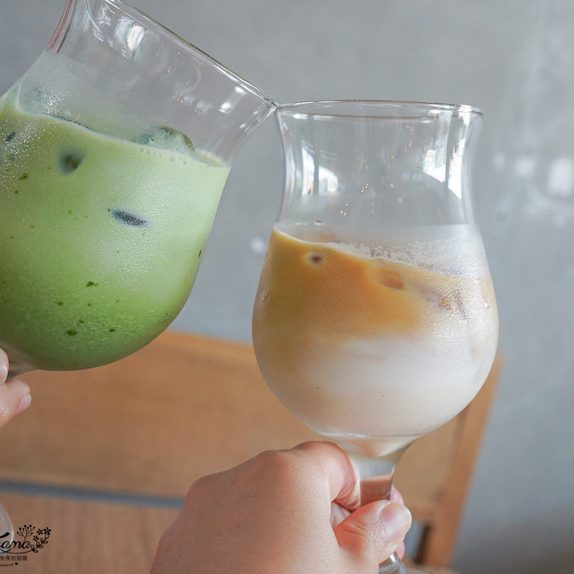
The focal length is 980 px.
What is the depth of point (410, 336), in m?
0.336
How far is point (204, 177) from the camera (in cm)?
36.5
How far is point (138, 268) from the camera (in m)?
0.349
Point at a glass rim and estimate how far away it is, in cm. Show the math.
Location: (371, 105)
Endpoints: (278, 108), (482, 112)
Apparent size = sqrt((482 - 278)^2 + (112 - 108)^2) = 204 px
Physical size: about 7.3 cm
Distance = focal length * physical size / apparent size = 980 * 7.3 / 204 = 35.1 cm
